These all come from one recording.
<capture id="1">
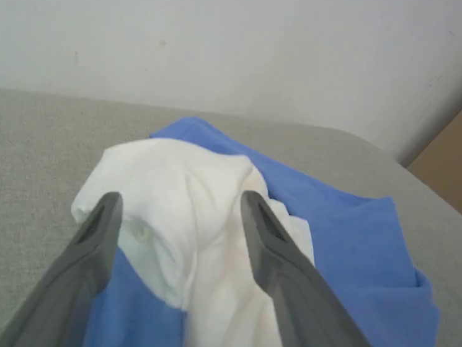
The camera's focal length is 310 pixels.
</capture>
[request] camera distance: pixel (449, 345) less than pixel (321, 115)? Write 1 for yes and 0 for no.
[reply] 1
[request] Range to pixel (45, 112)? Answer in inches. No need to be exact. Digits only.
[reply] 10
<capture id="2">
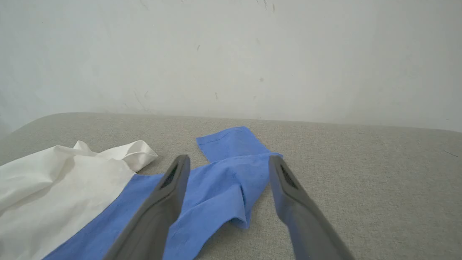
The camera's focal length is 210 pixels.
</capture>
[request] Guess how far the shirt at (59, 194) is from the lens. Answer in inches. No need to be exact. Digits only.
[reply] 10
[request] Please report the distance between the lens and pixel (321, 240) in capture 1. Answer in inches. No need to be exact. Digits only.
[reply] 10
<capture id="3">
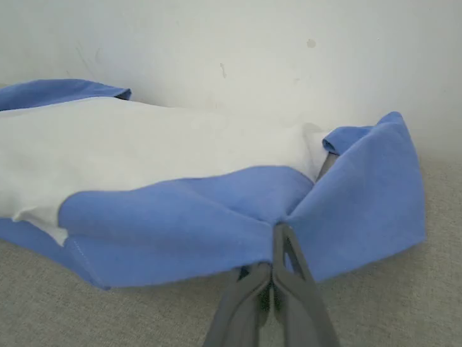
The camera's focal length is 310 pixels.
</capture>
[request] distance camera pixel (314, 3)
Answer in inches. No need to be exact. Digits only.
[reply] 13
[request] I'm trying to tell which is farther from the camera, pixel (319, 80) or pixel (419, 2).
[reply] pixel (319, 80)
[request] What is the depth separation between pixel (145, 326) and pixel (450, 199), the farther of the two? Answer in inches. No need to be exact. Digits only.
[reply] 2
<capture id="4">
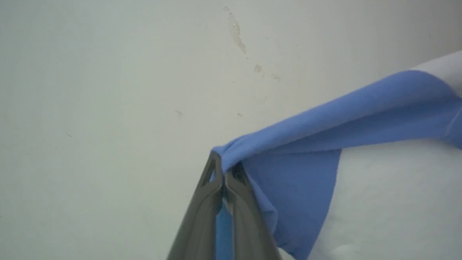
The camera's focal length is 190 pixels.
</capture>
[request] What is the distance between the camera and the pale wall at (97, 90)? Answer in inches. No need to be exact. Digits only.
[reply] 13
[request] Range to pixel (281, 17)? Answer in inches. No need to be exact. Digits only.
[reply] 16
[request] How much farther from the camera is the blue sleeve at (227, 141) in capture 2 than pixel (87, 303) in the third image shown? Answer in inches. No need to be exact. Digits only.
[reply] 6
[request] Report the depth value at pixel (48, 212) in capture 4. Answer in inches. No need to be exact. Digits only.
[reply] 14
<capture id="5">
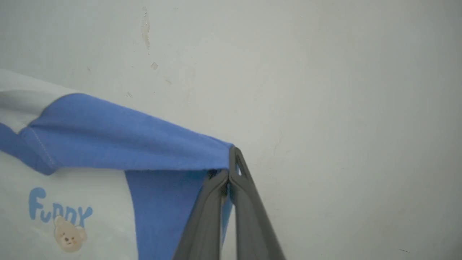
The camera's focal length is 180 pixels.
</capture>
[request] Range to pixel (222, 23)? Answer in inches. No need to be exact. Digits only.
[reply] 17
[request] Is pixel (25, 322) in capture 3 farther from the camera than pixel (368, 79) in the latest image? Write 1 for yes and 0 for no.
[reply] 0
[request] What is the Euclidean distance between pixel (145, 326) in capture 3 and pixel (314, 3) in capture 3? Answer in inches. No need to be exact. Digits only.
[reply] 14
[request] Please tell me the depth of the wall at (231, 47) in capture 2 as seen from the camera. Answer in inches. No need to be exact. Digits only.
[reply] 19
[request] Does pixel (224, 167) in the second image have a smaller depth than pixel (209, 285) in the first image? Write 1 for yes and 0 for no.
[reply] 0
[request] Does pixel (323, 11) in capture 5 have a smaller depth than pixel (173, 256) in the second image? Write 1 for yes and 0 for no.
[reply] 0
